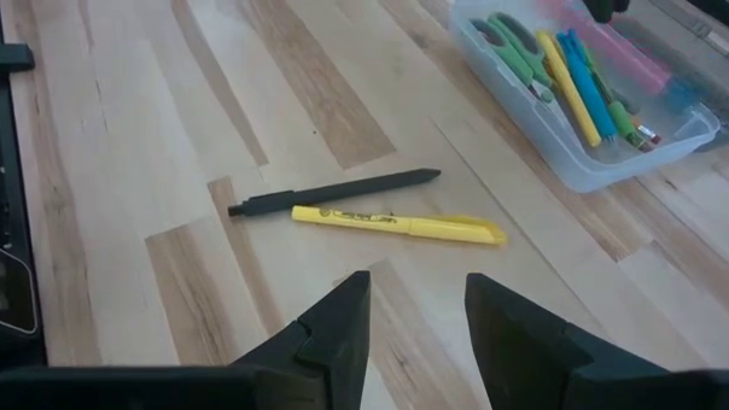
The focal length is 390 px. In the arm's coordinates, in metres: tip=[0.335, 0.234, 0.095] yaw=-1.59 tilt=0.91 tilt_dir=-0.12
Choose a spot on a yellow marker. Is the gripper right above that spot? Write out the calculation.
Yellow marker: at (458, 228)
Spot straight below the gripper: (374, 368)
Error right in the picture ~ 0.051 m
Error up in the picture ~ 0.085 m
Picture right, in the arm's axes = (cos(yaw), sin(yaw)) = (cos(-1.59), sin(-1.59)) = (-0.019, -1.000)
Picture up, in the arm's axes = (-sin(yaw), cos(yaw)) = (1.000, -0.019)
Move = error right * picture right + error up * picture up = 0.051 * (-0.019, -1.000) + 0.085 * (1.000, -0.019) = (0.084, -0.053) m
New position = tip + move = (0.335, 0.234) + (0.084, -0.053) = (0.419, 0.181) m
Length of the move = sqrt(0.084**2 + (-0.053)**2) = 0.099 m
Lined up (within 0.02 m)? 0.099 >= 0.02, so no
